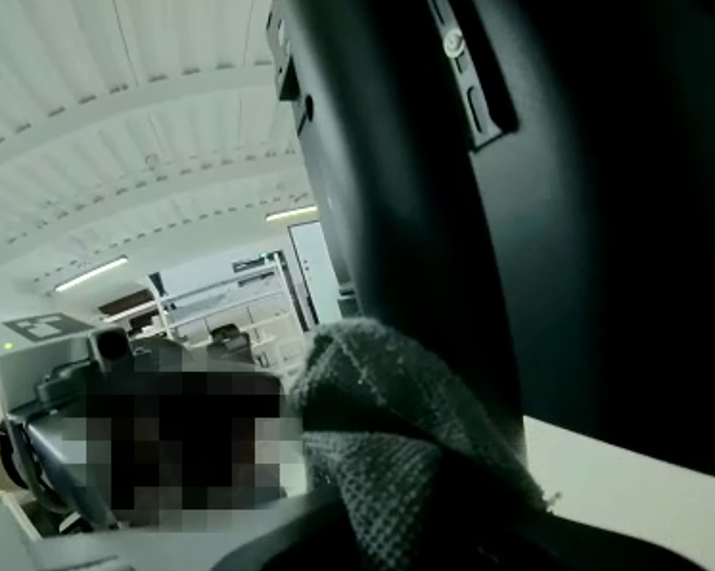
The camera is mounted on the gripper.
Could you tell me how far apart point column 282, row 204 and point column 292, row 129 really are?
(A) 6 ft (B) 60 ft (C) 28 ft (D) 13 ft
A
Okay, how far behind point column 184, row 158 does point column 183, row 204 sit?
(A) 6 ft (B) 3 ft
B
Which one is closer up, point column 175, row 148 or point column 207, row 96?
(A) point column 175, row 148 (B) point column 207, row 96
B
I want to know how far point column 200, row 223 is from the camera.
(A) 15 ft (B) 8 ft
A
